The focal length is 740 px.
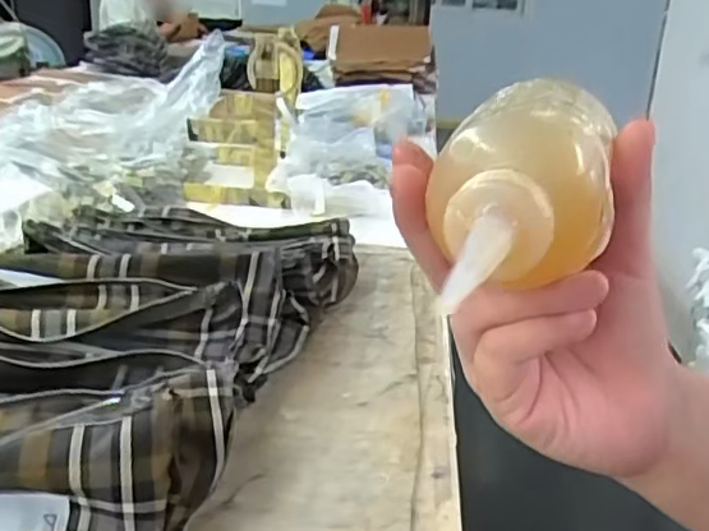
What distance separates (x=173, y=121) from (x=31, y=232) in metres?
0.535

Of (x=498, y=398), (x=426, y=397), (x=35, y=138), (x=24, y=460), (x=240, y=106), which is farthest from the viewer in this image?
(x=240, y=106)

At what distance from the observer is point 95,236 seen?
0.847 meters

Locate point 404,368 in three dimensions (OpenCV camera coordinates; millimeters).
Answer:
(48, 98, 698)

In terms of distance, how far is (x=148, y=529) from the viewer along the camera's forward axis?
0.438 metres

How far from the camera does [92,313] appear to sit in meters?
0.617

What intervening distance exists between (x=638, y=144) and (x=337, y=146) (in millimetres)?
1062

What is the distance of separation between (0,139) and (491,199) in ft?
2.983

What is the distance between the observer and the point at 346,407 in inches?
24.68

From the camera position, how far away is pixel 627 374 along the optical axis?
11.00 inches

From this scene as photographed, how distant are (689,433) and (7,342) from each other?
50.5 cm

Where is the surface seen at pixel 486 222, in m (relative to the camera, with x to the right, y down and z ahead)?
(0.037, -0.012, 0.203)

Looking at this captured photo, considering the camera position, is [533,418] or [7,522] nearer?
[533,418]

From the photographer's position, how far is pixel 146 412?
0.449 meters

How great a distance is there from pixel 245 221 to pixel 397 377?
22.98 inches

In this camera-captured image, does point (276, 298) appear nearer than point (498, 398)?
No

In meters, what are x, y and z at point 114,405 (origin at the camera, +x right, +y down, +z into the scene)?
(-0.146, 0.085, 0.456)

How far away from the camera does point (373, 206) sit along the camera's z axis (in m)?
1.175

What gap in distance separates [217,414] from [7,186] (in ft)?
1.742

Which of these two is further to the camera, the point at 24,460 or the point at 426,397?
the point at 426,397

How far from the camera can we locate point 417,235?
10.33 inches

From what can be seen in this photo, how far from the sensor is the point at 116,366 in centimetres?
58.0

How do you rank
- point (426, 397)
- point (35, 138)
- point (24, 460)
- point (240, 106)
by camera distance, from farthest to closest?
point (240, 106), point (35, 138), point (426, 397), point (24, 460)
